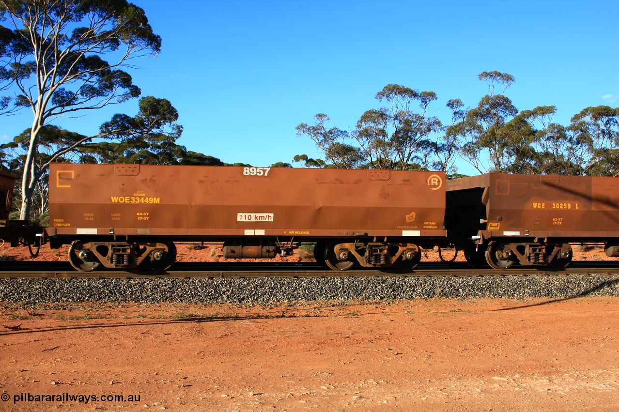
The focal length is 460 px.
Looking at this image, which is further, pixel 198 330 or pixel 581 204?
pixel 581 204

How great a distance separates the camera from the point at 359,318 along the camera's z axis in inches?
336

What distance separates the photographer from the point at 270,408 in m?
4.41

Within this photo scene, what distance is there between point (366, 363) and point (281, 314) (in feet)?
11.2

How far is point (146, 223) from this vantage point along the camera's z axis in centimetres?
1182

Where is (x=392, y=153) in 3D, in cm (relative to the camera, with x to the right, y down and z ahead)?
(802, -513, 4431)

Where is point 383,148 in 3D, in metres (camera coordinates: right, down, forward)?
(7.19, -5.53, 44.13)

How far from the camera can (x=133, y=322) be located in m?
7.96

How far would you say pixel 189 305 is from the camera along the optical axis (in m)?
9.65

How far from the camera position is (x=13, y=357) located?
19.1 ft

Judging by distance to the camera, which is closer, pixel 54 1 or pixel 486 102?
pixel 54 1

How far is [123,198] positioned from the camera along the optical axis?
11.8 meters

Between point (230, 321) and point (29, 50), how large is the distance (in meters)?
28.1

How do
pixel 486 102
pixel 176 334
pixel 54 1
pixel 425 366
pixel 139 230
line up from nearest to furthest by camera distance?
1. pixel 425 366
2. pixel 176 334
3. pixel 139 230
4. pixel 54 1
5. pixel 486 102

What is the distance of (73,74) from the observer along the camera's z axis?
1100 inches

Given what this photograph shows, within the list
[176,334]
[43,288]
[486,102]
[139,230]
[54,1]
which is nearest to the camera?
[176,334]

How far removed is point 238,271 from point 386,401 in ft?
25.4

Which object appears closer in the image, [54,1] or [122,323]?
[122,323]

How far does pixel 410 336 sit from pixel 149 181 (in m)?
7.87

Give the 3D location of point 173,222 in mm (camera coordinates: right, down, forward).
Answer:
(-3557, 430, 11937)

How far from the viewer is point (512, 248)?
44.2 feet

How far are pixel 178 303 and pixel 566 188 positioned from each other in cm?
1145

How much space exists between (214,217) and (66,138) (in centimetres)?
3770
